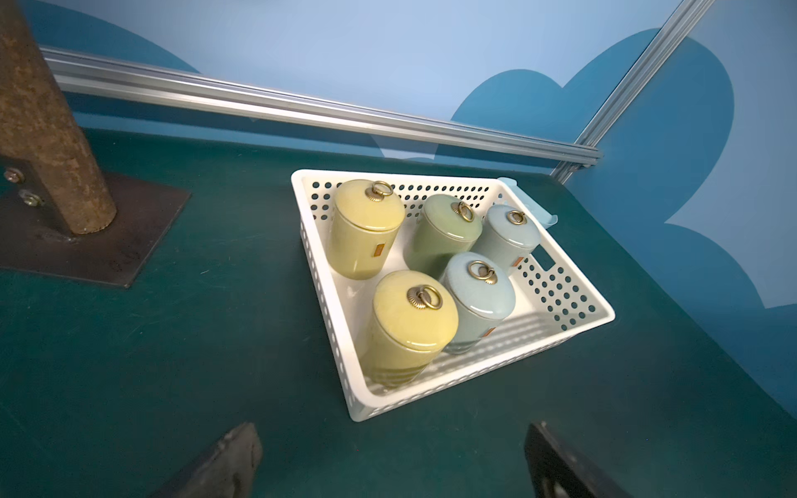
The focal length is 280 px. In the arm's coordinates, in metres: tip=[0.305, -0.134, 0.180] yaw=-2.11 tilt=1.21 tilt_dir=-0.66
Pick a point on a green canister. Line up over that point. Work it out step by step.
Green canister: at (449, 223)
Where the gripper would land: (328, 487)
Error right in the picture ≈ 0.094 m
Error up in the picture ≈ 0.224 m
Picture right, in the arm's axes = (cos(yaw), sin(yaw)) = (cos(-2.11), sin(-2.11)) = (-0.513, -0.858)
Picture up, in the arm's axes = (-sin(yaw), cos(yaw)) = (0.858, -0.513)
Move = error right * picture right + error up * picture up = 0.094 * (-0.513, -0.858) + 0.224 * (0.858, -0.513) = (0.144, -0.196) m
Goal = tip + move = (0.305, -0.134) + (0.144, -0.196) = (0.449, -0.330) m
Length of the move = sqrt(0.144^2 + (-0.196)^2) = 0.243 m
Lined up before the move (within 0.02 m)? 0.243 >= 0.02, so no
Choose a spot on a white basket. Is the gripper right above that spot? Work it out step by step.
White basket: at (535, 329)
Where the gripper would land: (328, 487)
Error right in the picture ≈ 0.259 m
Error up in the picture ≈ 0.171 m
Picture right, in the arm's axes = (cos(yaw), sin(yaw)) = (cos(-2.11), sin(-2.11)) = (-0.513, -0.858)
Picture up, in the arm's axes = (-sin(yaw), cos(yaw)) = (0.858, -0.513)
Move = error right * picture right + error up * picture up = 0.259 * (-0.513, -0.858) + 0.171 * (0.858, -0.513) = (0.014, -0.310) m
Goal = tip + move = (0.305, -0.134) + (0.014, -0.310) = (0.319, -0.444) m
Length of the move = sqrt(0.014^2 + (-0.310)^2) = 0.310 m
Lined up (within 0.02 m)? 0.310 >= 0.02, so no
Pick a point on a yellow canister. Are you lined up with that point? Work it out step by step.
Yellow canister: at (369, 210)
Where the gripper would land: (328, 487)
Error right in the picture ≈ 0.000 m
Error up in the picture ≈ 0.210 m
Picture right, in the arm's axes = (cos(yaw), sin(yaw)) = (cos(-2.11), sin(-2.11)) = (-0.513, -0.858)
Picture up, in the arm's axes = (-sin(yaw), cos(yaw)) = (0.858, -0.513)
Move = error right * picture right + error up * picture up = 0.000 * (-0.513, -0.858) + 0.210 * (0.858, -0.513) = (0.180, -0.108) m
Goal = tip + move = (0.305, -0.134) + (0.180, -0.108) = (0.485, -0.242) m
Length of the move = sqrt(0.180^2 + (-0.108)^2) = 0.210 m
Lined up (within 0.02 m)? 0.210 >= 0.02, so no
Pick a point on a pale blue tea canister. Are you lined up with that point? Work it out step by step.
Pale blue tea canister: at (474, 281)
Where the gripper would land: (328, 487)
Error right in the picture ≈ 0.106 m
Error up in the picture ≈ 0.144 m
Picture right, in the arm's axes = (cos(yaw), sin(yaw)) = (cos(-2.11), sin(-2.11)) = (-0.513, -0.858)
Picture up, in the arm's axes = (-sin(yaw), cos(yaw)) = (0.858, -0.513)
Move = error right * picture right + error up * picture up = 0.106 * (-0.513, -0.858) + 0.144 * (0.858, -0.513) = (0.069, -0.165) m
Goal = tip + move = (0.305, -0.134) + (0.069, -0.165) = (0.374, -0.299) m
Length of the move = sqrt(0.069^2 + (-0.165)^2) = 0.179 m
Lined up (within 0.02 m)? 0.179 >= 0.02, so no
